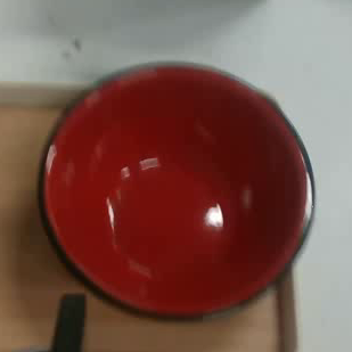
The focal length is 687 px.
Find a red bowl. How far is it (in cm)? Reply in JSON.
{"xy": [176, 188], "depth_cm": 44.2}
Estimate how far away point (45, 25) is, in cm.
50.3
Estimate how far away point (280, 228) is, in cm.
40.1
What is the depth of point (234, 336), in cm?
41.3
